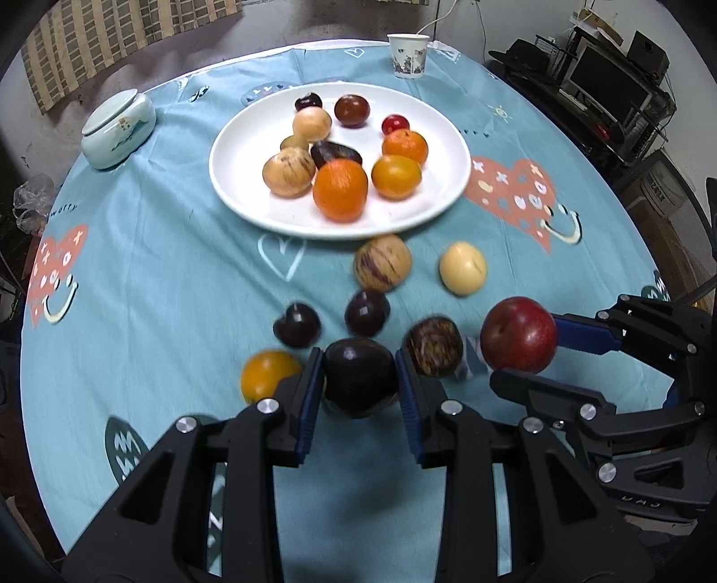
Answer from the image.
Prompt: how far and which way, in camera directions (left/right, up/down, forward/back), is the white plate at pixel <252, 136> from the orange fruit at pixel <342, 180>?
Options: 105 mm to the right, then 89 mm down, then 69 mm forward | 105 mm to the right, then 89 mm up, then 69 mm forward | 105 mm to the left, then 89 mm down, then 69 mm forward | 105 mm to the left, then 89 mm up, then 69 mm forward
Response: 105 mm to the left, then 89 mm up, then 69 mm forward

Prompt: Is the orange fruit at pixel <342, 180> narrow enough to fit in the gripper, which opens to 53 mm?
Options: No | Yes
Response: Yes

